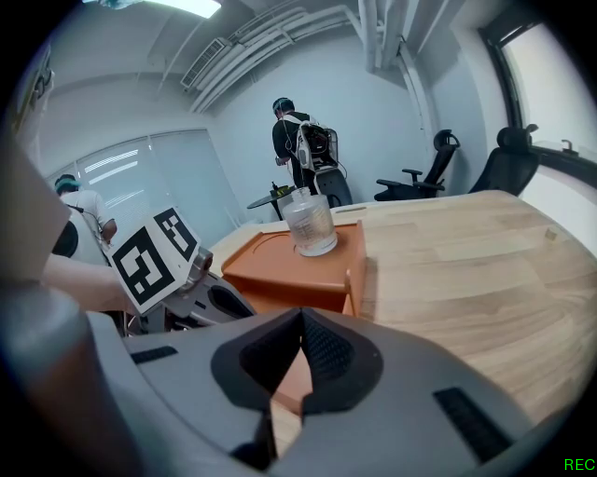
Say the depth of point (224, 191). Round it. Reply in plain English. I'd estimate 232 centimetres.
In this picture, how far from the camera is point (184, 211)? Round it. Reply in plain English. Depth: 172 centimetres.
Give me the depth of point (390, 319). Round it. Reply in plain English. Roughly 15 centimetres.
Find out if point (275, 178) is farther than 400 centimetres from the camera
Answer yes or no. No.
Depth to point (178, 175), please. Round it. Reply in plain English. Point (178, 175) sits about 162 centimetres away.
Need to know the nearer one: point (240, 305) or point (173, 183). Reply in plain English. I'd say point (240, 305).
